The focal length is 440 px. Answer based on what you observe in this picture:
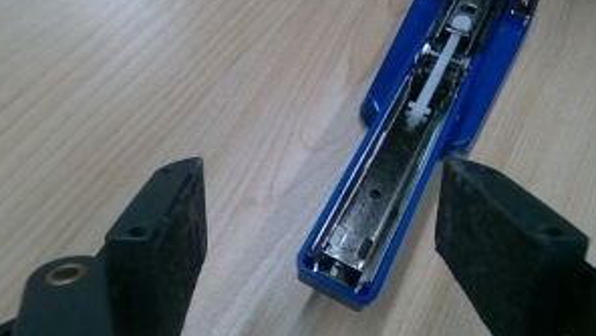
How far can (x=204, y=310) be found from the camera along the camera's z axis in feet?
0.498

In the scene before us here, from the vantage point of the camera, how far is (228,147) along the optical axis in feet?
0.613

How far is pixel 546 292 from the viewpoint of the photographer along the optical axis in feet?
0.235

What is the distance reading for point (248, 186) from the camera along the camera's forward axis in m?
0.178

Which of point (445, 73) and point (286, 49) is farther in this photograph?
point (286, 49)

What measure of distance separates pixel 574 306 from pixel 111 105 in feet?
0.615

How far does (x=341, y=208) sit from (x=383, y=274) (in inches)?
0.90

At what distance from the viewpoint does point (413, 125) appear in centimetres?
15.6

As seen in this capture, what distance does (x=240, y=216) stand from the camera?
0.171 m

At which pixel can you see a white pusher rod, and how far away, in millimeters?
(437,75), 169 millimeters

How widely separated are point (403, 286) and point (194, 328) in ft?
0.248

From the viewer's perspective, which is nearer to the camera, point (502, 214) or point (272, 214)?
point (502, 214)

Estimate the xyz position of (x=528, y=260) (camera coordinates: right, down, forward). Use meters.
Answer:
(0.037, 0.015, 0.072)

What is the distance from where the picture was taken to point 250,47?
0.716 feet

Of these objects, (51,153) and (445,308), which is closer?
(445,308)

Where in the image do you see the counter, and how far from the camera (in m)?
(69, 75), 0.205 m

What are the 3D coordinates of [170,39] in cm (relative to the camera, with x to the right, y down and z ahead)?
(-6.6, -6.6, 21.9)

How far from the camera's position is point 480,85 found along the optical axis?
0.642 feet

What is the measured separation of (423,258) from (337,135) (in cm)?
6.2

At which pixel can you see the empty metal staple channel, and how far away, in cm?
[383,190], 13.8 cm
